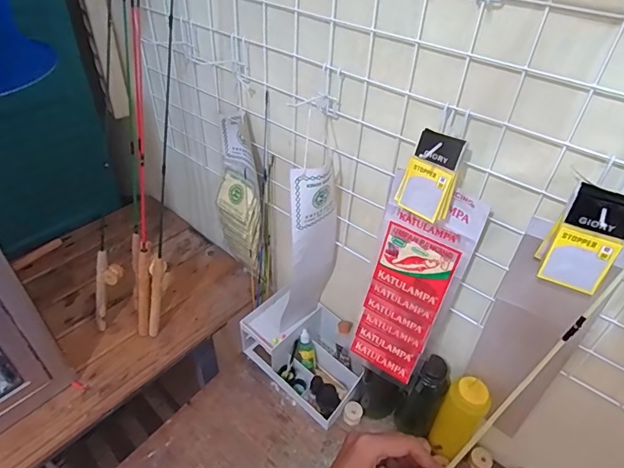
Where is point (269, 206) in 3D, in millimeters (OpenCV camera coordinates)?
(-80, -53, 783)

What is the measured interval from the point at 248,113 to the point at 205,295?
39.4cm

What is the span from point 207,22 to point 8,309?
0.529m

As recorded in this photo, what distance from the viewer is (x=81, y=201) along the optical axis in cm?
100.3

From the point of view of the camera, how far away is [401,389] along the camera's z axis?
2.432 ft

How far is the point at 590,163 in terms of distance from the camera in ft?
1.397

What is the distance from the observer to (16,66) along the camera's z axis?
72.9 centimetres

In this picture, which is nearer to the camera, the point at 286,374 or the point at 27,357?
the point at 27,357

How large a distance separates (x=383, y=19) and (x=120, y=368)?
2.304 ft

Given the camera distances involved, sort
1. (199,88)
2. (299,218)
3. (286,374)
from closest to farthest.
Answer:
(299,218), (199,88), (286,374)

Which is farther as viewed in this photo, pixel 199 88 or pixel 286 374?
pixel 286 374

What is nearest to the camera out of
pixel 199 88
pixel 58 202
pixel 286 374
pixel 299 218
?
pixel 299 218

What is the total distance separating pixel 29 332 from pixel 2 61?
1.497 feet

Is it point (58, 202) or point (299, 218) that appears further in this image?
point (58, 202)

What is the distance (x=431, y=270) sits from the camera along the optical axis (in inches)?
22.58

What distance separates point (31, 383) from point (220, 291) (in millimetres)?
350

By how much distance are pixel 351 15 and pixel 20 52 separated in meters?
0.596

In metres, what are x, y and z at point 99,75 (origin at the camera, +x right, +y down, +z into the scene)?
(-0.455, -0.340, 0.877)

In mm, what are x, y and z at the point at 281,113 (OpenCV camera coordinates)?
(-49, -192, 665)

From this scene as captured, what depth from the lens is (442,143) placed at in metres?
0.471

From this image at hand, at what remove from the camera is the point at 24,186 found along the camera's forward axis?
903 millimetres

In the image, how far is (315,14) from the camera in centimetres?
53.0

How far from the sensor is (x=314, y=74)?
594mm
